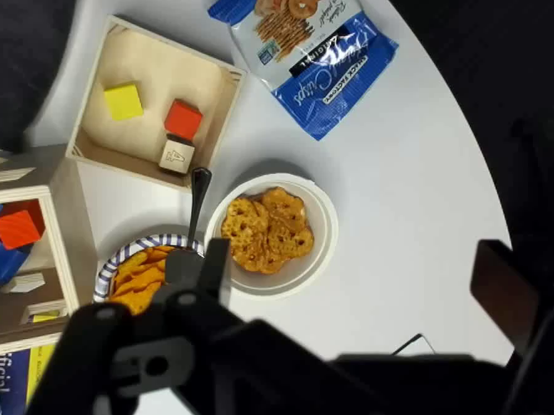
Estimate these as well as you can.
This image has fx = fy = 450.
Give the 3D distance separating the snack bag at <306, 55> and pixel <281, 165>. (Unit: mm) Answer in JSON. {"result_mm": 126}
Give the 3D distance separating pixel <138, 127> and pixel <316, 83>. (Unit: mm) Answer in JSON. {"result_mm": 195}
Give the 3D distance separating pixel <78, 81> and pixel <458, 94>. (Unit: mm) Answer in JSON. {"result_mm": 1193}
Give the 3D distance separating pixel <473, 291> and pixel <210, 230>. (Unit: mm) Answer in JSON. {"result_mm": 355}
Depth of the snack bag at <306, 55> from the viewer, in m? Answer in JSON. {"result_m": 0.483}
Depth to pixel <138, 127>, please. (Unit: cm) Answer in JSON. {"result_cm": 47.0}
